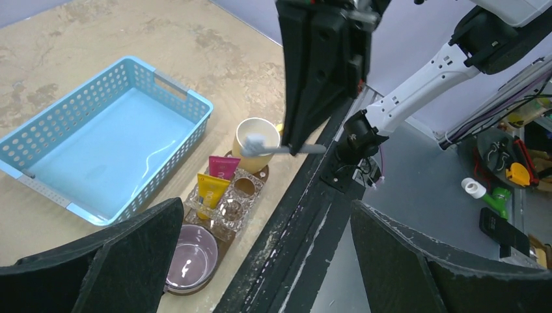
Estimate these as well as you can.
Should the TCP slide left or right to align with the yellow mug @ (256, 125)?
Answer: Left, that's it.
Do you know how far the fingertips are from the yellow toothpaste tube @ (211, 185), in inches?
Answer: I estimate 10.5 in.
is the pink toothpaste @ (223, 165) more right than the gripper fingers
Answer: No.
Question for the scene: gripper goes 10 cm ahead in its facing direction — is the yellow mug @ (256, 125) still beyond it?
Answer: Yes.
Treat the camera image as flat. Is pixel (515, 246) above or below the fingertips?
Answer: In the camera image, pixel (515, 246) is below the fingertips.
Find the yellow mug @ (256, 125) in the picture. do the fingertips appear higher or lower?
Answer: In the picture, the fingertips appear lower than the yellow mug @ (256, 125).
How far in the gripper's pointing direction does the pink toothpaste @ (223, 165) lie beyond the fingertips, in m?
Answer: 0.190 m along the approach axis.
